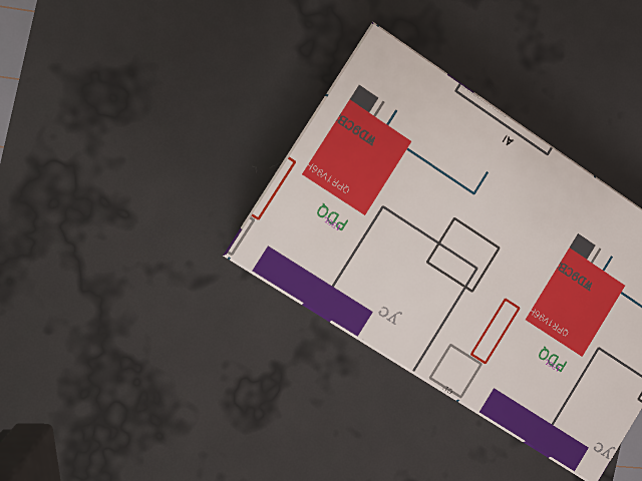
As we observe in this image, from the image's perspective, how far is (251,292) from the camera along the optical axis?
211mm

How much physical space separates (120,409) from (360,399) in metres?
0.09

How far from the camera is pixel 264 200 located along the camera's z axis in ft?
0.56

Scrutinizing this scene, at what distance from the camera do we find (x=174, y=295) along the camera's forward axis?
208mm

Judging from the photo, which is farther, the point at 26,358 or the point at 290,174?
the point at 26,358

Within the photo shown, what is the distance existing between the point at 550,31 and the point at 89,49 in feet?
0.58

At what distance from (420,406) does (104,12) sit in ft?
0.62

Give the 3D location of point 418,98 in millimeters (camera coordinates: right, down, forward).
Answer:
(31, -44, 176)

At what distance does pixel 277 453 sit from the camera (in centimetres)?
21.4

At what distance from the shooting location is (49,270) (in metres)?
0.20

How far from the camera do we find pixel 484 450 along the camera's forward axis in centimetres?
22.3

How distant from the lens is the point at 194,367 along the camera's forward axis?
0.21m

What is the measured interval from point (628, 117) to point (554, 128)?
32 millimetres

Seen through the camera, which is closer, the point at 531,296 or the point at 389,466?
the point at 531,296

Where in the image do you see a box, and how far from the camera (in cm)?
[460,253], 17.9 cm

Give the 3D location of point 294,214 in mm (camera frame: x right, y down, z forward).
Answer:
(-8, -8, 172)

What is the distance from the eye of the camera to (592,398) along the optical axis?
7.28 inches
